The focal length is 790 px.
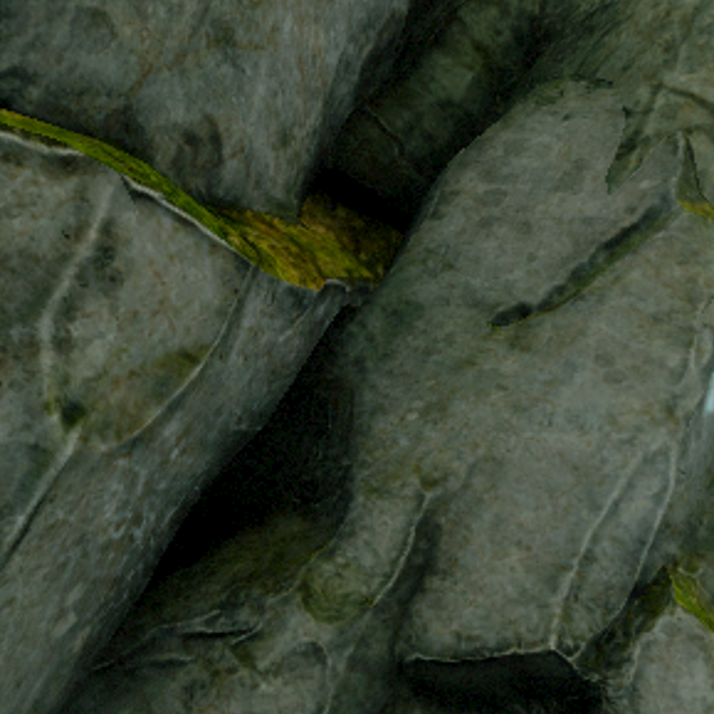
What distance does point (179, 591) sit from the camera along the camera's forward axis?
4.85 metres

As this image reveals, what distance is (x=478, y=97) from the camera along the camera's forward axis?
285 inches

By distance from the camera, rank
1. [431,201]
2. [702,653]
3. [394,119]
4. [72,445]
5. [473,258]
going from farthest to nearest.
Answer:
[394,119] → [431,201] → [473,258] → [702,653] → [72,445]

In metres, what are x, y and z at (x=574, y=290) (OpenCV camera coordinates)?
(1.40, -0.40, 5.12)

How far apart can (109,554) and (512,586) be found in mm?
2148

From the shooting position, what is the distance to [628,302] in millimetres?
4811

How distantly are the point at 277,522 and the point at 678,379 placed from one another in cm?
261

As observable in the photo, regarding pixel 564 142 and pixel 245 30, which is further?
pixel 564 142

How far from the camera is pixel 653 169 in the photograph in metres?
5.41

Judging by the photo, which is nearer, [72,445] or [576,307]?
[72,445]

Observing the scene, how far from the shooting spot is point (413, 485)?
14.9ft

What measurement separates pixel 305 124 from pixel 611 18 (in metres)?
2.68

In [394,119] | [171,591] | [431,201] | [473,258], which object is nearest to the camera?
[171,591]

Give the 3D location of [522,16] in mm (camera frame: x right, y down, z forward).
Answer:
(1532, -3051, 7641)

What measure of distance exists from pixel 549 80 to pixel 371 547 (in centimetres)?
403

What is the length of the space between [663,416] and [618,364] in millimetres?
420

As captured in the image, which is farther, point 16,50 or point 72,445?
point 16,50

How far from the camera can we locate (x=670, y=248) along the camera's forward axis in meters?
4.97

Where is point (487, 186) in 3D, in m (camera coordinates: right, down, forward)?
(0.97, -1.20, 5.93)

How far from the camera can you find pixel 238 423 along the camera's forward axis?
193 inches

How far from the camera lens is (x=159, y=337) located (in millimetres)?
3894

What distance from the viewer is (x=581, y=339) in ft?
15.6

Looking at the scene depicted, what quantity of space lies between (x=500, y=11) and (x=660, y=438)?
484cm
